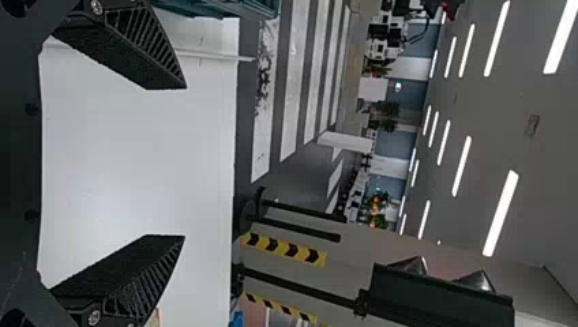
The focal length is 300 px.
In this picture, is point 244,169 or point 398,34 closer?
point 244,169

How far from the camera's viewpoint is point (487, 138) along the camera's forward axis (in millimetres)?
4776

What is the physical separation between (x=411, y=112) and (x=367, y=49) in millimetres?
6136

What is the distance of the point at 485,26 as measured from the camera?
6085 millimetres

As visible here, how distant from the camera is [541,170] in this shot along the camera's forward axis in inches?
119.17

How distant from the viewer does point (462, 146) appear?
6111mm

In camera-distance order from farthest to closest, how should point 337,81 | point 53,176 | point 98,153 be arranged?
point 337,81 > point 98,153 > point 53,176

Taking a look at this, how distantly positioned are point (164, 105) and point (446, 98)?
31.947ft

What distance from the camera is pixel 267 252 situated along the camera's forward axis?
271.1cm

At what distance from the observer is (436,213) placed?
279.16 inches

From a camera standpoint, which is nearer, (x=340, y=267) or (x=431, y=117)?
(x=340, y=267)

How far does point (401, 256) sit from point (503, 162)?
242.1cm

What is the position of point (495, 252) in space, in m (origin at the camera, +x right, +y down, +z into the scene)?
(2.585, 1.138, 3.669)

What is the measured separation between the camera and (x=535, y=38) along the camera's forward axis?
148.00 inches

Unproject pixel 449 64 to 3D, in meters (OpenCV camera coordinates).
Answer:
(5.040, -3.075, 9.246)

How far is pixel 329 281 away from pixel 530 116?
309.0 centimetres

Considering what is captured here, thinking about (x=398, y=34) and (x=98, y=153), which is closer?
(x=98, y=153)

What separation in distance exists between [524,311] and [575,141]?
1594mm

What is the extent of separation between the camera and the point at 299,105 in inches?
146.29

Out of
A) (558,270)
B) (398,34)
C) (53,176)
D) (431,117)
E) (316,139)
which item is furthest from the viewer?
(431,117)

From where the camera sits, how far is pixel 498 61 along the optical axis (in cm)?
494.9

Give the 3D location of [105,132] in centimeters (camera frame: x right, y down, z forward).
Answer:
(-24.4, -3.9, 39.0)

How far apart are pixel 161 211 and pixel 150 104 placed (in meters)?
0.190
